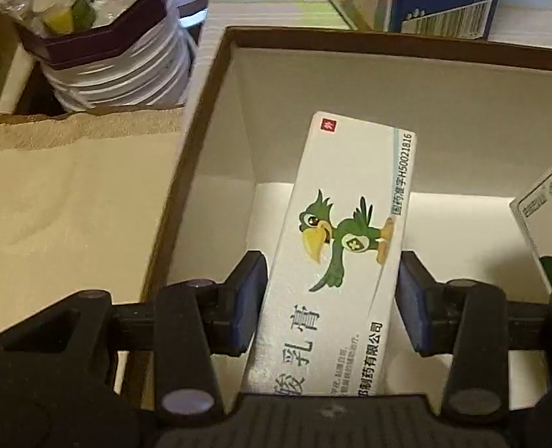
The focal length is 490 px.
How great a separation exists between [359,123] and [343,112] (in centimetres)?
6.5

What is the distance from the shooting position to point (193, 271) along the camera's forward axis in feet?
0.58

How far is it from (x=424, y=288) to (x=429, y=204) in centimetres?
16.9

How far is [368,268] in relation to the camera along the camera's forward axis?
143mm

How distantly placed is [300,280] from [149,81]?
2.650 feet

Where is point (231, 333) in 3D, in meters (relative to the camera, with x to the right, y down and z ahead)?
(-0.010, 0.024, 0.107)

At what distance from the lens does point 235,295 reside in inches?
4.55

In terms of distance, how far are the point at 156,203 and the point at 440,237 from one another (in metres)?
0.44

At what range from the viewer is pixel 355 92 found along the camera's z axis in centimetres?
21.2

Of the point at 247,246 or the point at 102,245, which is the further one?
the point at 102,245

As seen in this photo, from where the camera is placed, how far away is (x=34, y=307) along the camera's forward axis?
56.9 cm

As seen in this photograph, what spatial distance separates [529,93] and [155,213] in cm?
50.5

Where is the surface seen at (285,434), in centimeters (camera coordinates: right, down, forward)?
(0.1, 2.7, 5.9)

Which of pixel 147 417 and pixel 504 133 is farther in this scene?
pixel 504 133

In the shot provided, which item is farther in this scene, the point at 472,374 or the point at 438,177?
the point at 438,177

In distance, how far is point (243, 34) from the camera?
19.3 cm

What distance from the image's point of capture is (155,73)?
0.86 metres

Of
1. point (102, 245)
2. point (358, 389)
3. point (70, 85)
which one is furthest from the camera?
point (70, 85)

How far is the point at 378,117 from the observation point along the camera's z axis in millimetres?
225

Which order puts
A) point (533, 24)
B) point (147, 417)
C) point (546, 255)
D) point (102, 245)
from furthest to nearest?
point (102, 245), point (533, 24), point (546, 255), point (147, 417)

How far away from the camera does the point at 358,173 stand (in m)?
0.15

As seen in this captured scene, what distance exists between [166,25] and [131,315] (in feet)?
2.82

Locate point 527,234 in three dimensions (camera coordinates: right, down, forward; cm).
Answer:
(9.5, 0.7, 17.0)
